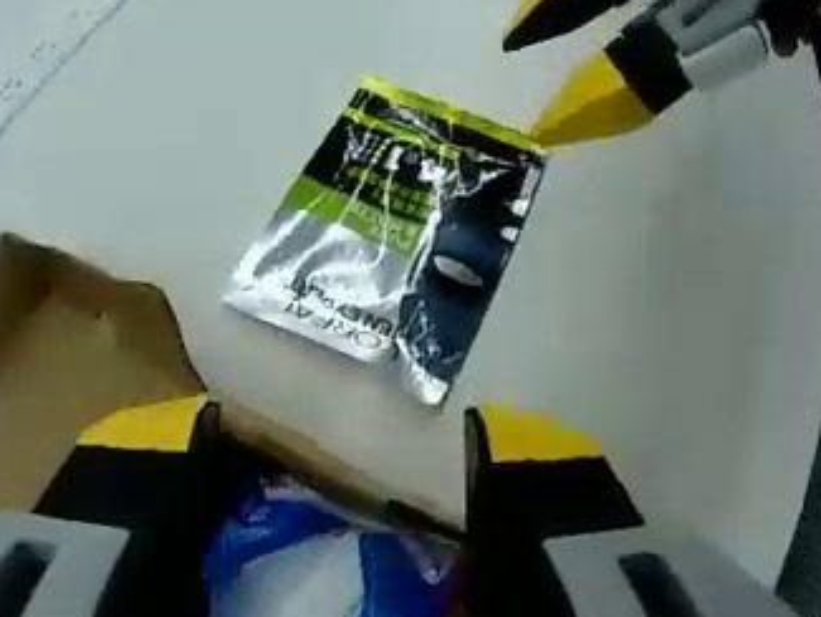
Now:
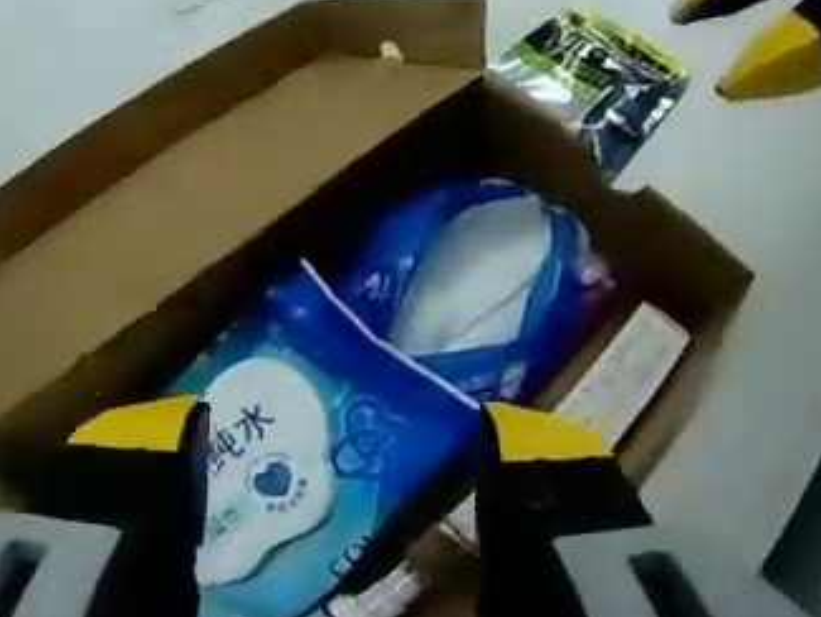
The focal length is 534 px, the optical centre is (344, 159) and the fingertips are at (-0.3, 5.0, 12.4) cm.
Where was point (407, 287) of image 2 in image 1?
out of view
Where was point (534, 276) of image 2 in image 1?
[355, 611]
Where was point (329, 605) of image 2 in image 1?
out of view
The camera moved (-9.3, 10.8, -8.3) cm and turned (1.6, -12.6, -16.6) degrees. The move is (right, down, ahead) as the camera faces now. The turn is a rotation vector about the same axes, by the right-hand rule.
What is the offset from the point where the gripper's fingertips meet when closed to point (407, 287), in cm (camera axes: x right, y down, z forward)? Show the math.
In image 1: out of view, so can't triangulate
Depth ≈ 21.1 cm
Right of the camera = (x - centre x) · depth / focal length = (407 - 344) · 21.1 / 534 = 2.5 cm
Down from the camera = (y - centre y) · depth / focal length = (287 - 159) · 21.1 / 534 = 5.1 cm
Offset = (right, down, depth) - fingertips = (2.5, 5.1, 21.1) - (-0.3, 5.0, 12.4) = (2.8, 0.1, 8.7) cm
Would the fingertips close on that exact spot? no
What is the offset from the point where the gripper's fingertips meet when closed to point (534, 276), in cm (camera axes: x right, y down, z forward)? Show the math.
In image 1: (355, 611)
Lens distortion: too large to triangulate
Depth ≈ 21.2 cm
Right of the camera ≈ 8.0 cm
Down from the camera ≈ 4.9 cm
Offset = (right, down, depth) - fingertips = (8.0, 4.9, 21.2) - (-0.3, 5.0, 12.4) = (8.3, -0.1, 8.8) cm
Would the fingertips close on that exact spot? no
